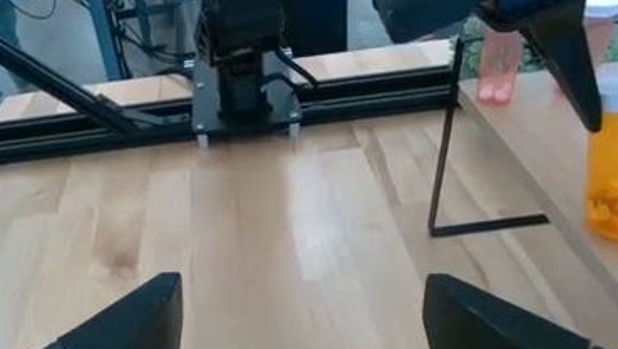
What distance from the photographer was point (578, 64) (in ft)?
0.79

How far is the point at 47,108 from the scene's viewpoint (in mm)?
712

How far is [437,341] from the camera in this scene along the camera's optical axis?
3.97 inches

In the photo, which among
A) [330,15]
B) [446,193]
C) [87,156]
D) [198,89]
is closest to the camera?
[446,193]

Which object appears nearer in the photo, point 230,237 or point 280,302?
point 280,302

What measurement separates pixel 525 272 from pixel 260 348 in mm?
224

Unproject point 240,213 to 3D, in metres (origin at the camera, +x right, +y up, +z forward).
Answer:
(-0.068, -0.039, 0.526)

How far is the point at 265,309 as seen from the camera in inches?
16.73

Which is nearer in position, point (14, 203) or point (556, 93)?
point (556, 93)

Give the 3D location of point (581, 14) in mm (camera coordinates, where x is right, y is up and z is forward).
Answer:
(105, 62, 227)

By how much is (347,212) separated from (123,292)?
22.0 centimetres

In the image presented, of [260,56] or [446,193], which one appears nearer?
[446,193]

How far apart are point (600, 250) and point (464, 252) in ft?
0.69

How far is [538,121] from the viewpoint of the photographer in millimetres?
363

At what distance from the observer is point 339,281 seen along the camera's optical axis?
450 mm

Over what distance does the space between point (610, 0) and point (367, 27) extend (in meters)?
2.80

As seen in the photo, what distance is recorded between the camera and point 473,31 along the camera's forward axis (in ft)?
1.27

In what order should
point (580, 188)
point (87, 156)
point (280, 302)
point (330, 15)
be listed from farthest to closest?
point (330, 15), point (87, 156), point (280, 302), point (580, 188)

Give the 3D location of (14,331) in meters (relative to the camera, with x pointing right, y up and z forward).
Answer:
(-0.240, -0.127, 0.410)

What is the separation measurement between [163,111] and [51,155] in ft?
0.47

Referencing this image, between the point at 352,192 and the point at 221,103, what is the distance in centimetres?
20.4

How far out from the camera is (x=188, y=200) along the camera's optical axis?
54.7 centimetres

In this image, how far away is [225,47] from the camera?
0.59 metres
